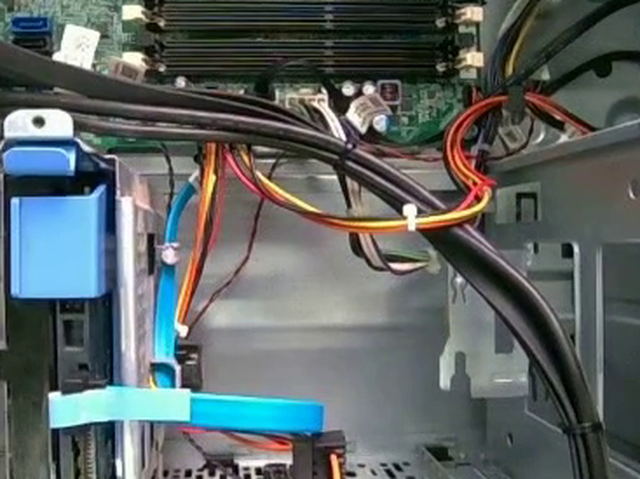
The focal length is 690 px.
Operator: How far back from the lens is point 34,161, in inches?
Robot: 6.5 in
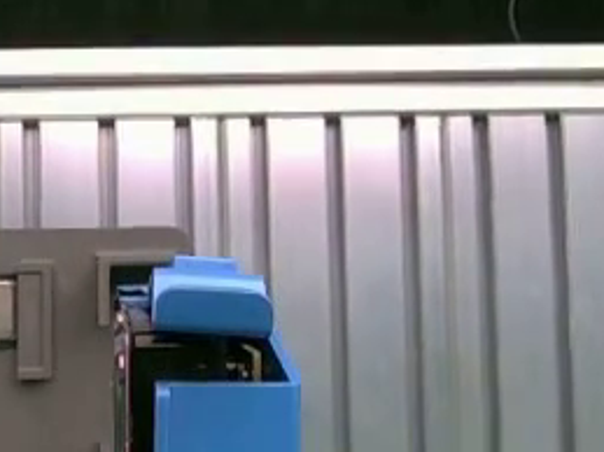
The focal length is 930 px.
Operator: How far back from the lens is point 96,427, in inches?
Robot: 18.0 in
